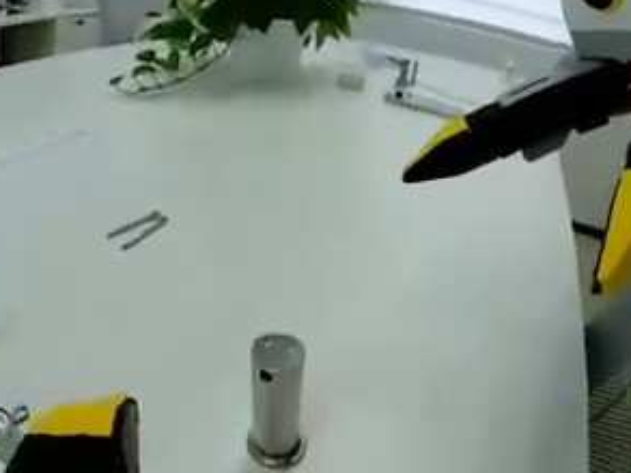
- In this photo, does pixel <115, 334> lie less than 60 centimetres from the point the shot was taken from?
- Yes.
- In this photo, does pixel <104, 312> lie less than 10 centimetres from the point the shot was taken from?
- No.
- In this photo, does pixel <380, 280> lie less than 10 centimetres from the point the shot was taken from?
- No.
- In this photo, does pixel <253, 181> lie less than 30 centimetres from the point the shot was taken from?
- No.
